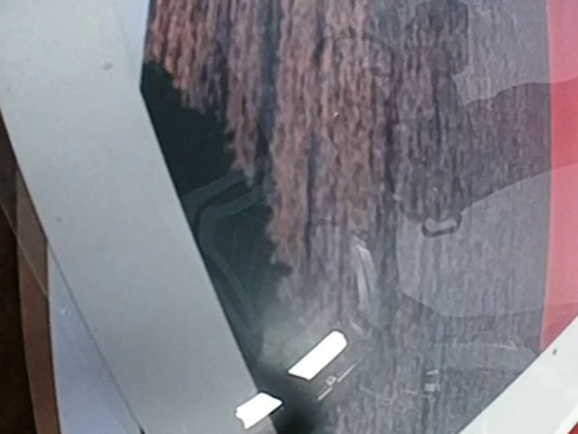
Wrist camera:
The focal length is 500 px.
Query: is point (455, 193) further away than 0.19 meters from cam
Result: No.
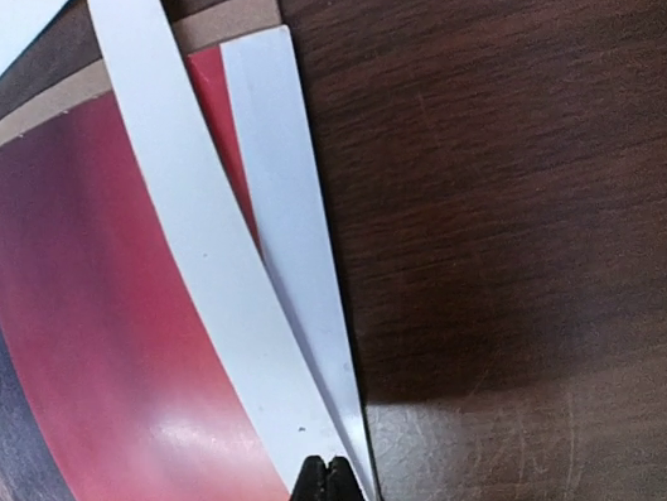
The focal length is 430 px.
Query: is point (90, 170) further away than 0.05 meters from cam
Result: Yes.
